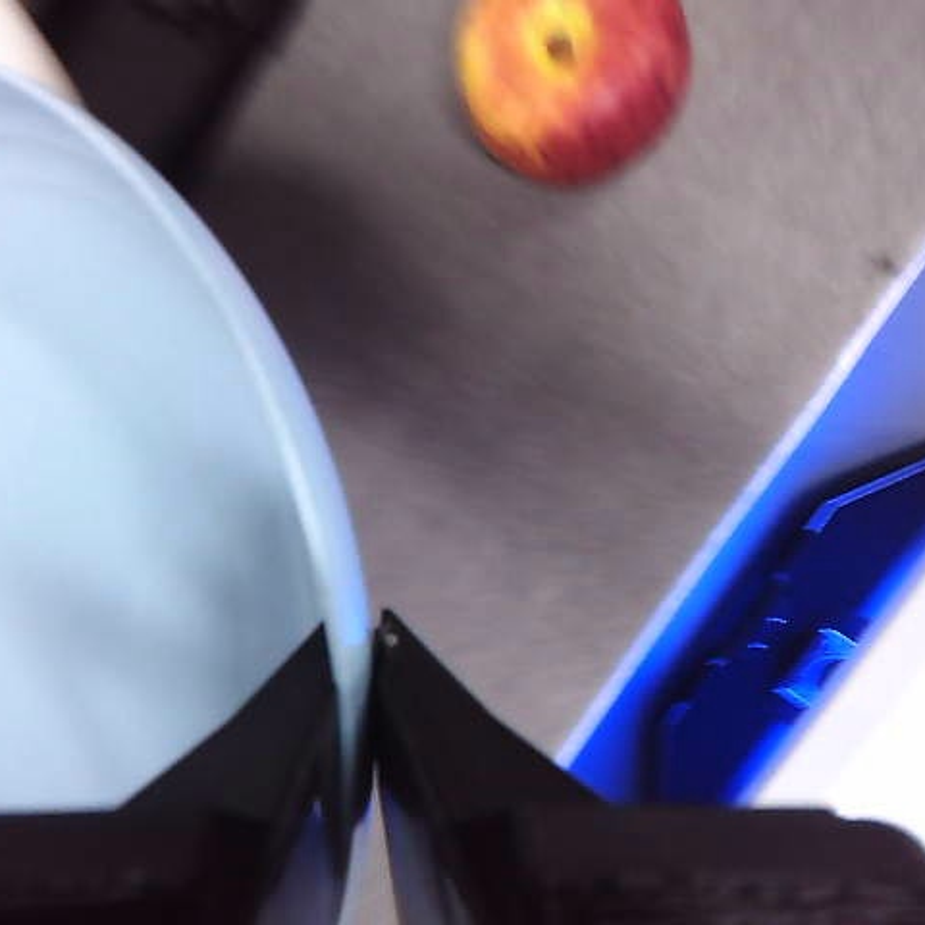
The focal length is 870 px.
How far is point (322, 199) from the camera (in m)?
0.36
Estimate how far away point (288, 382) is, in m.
0.12
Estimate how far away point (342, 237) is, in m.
0.35
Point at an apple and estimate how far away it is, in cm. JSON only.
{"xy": [573, 83], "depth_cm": 28.4}
